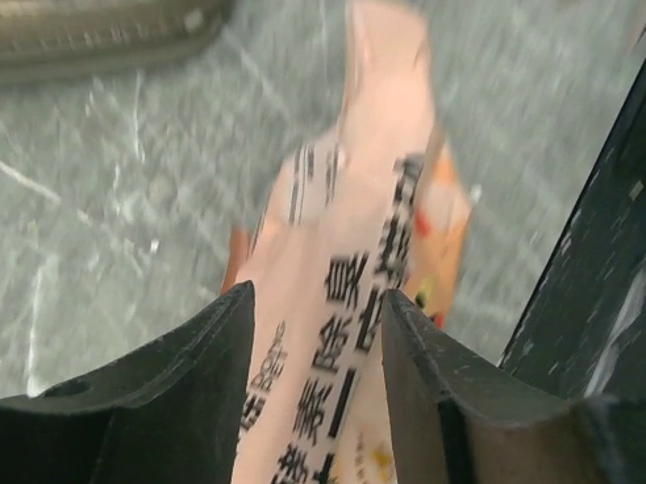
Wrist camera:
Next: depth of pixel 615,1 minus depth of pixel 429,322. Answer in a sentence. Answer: Subtracting the depth of pixel 429,322 from that of pixel 615,1 gives 0.340 m.
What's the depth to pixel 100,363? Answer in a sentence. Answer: From where the picture was taken, pixel 100,363 is about 0.352 m away.
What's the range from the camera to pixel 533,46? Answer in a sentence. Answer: The distance between the camera and pixel 533,46 comes out to 0.434 m.
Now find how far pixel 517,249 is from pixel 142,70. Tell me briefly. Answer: From pixel 142,70 to pixel 517,249 it is 0.324 m.
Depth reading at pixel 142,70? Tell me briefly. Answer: Pixel 142,70 lies at roughly 0.408 m from the camera.
